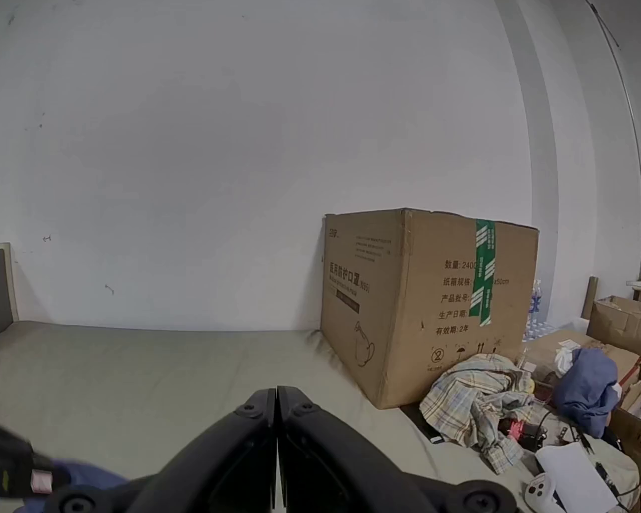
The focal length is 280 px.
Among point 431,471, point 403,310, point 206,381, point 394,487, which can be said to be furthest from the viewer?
point 206,381

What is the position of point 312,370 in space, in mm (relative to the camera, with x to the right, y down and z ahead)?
(-20, 356, 847)

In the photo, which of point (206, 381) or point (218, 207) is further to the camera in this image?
point (218, 207)

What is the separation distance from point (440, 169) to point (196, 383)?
135.9 centimetres

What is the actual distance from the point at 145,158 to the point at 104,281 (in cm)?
54.8

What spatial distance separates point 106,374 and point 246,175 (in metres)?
0.881

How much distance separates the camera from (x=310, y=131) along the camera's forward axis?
1127 mm

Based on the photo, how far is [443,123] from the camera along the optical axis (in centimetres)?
127.8

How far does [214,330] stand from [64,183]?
3.118ft

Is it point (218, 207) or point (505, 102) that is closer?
point (218, 207)

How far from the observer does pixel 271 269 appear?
45.41 inches

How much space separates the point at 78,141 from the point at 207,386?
1149 mm

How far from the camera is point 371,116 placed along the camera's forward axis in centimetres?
118.3

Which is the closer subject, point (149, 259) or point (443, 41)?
point (149, 259)

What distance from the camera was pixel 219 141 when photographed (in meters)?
1.037

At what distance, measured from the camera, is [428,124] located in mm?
1258

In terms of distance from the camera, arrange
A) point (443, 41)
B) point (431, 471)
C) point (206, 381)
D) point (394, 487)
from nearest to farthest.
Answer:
point (394, 487)
point (431, 471)
point (206, 381)
point (443, 41)

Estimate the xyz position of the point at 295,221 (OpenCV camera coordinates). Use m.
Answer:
(-0.102, -0.143, 1.157)

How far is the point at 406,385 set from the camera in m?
0.660

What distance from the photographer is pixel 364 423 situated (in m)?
0.584

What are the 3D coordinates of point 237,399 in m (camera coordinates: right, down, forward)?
(-0.201, 0.363, 0.635)

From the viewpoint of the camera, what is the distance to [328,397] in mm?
691

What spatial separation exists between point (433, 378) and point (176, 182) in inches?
44.04
